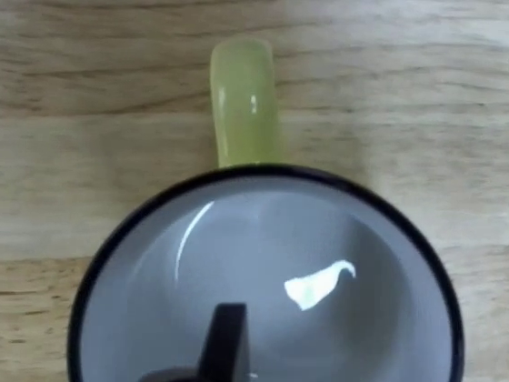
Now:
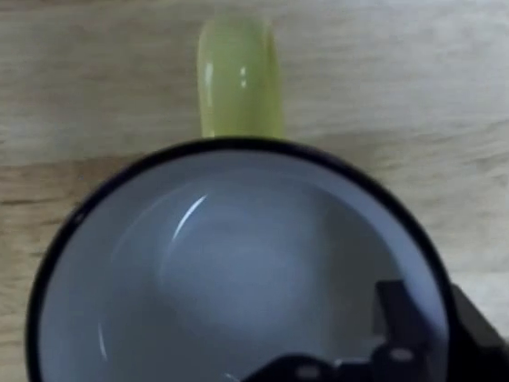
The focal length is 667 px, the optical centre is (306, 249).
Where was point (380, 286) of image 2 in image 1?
moved
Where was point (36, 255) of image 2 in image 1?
[16, 340]
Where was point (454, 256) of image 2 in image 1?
hidden
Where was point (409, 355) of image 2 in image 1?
on the gripper
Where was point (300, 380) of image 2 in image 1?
on the gripper
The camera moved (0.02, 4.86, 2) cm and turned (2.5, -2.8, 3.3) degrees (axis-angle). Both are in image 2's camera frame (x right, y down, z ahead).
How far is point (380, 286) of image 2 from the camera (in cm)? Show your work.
Same point in image 1: it moved, so can't triangulate
Depth ≈ 16.3 cm
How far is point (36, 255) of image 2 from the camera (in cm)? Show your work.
Same point in image 1: (16, 340)
Lens distortion: small
Corrected for the turn = (16, 340) rotated by (-2.5, 2.8, -3.3) degrees = (58, 383)
Disparity in y = 383 - 255 = 128 px
Pixels from centre = 383 - 249 = 134 px
Depth = (focal length · move down - pixels from centre · move ahead) / disparity = (667 · 4.86 - 134 · 2) / 128 = (3241.62 - 268) / 128 = 2973.62 / 128 = 23.2 cm
